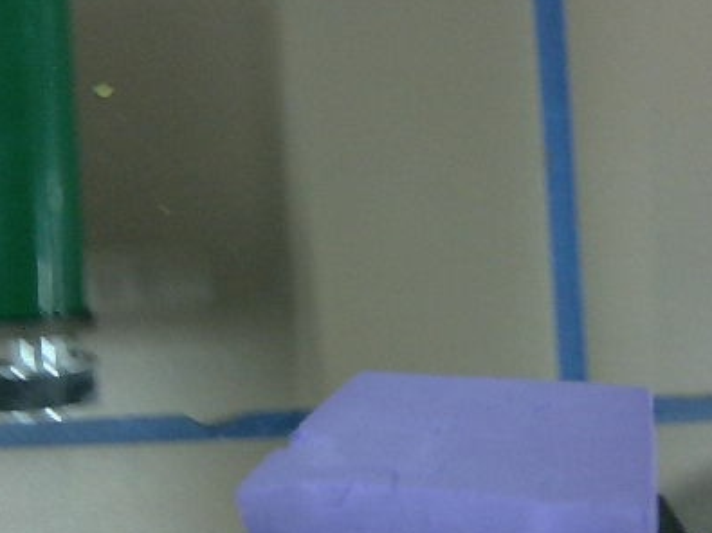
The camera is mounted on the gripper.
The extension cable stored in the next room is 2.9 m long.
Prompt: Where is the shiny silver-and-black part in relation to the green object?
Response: Directly below it in the picture

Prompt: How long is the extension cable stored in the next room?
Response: 2.9 m

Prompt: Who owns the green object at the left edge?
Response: The photo can't tell us

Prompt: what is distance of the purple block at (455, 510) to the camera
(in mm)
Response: 126 mm

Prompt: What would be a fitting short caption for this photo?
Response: Purple block on a surface with blue lines

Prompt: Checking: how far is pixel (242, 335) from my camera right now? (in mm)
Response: 297 mm

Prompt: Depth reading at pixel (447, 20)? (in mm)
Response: 279 mm

